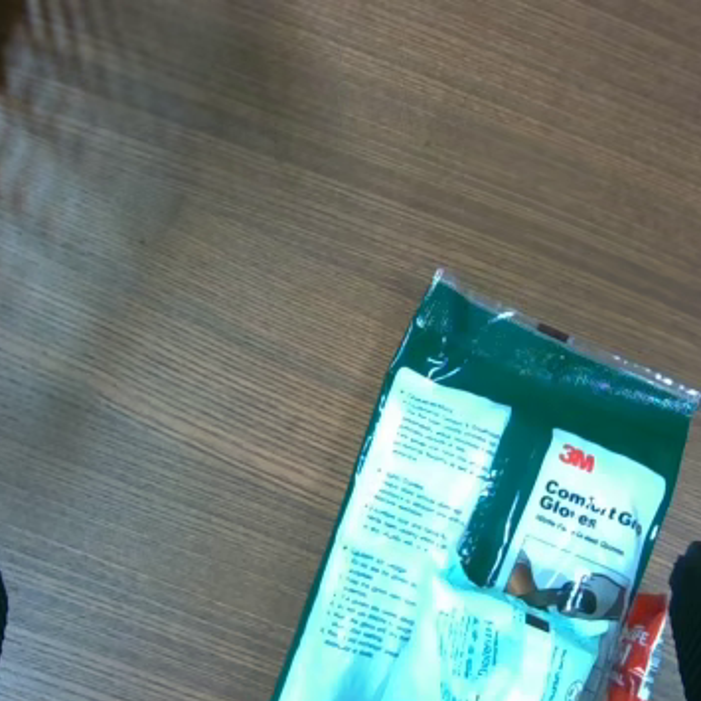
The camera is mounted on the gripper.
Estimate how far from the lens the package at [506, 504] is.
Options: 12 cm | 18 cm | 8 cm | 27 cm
27 cm
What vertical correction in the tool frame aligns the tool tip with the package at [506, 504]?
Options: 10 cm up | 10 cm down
10 cm down
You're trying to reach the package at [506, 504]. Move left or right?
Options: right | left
right
